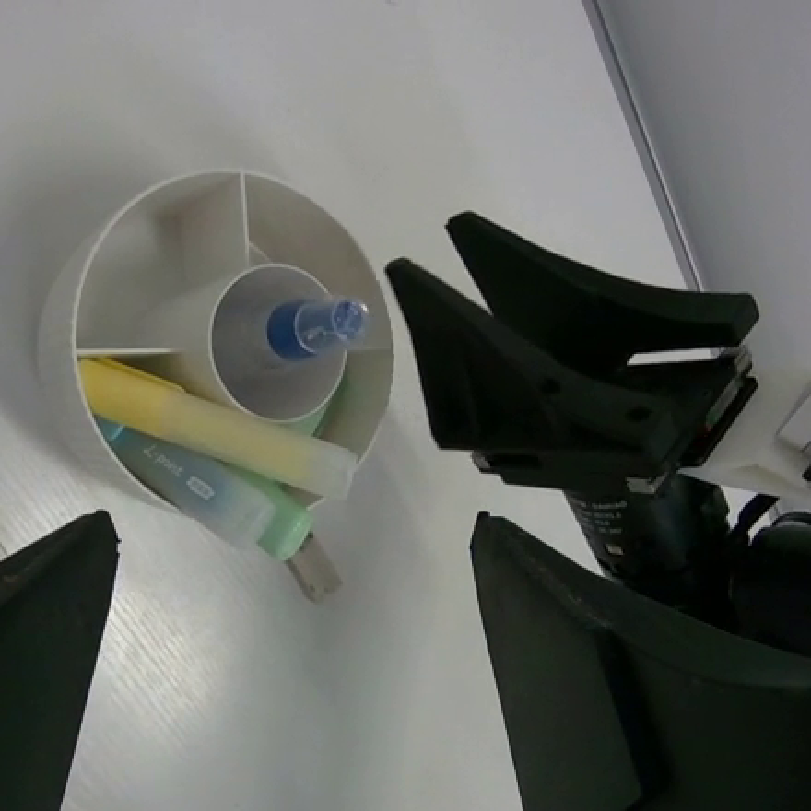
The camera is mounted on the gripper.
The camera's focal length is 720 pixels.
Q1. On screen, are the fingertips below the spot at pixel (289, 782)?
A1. No.

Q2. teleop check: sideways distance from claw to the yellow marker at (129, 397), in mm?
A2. Left 66 mm.

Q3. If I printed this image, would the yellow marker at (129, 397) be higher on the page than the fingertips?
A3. Yes.

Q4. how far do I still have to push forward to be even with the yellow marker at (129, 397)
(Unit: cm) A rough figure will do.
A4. 11 cm.

